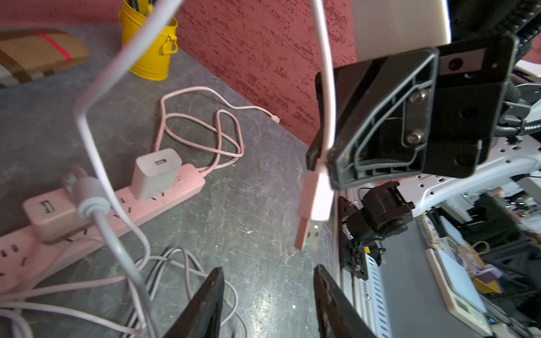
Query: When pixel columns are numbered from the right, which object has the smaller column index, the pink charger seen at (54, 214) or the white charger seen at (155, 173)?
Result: The white charger
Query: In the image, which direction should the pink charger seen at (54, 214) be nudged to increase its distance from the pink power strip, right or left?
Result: Left
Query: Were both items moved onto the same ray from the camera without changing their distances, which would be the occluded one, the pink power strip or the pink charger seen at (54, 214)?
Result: The pink power strip
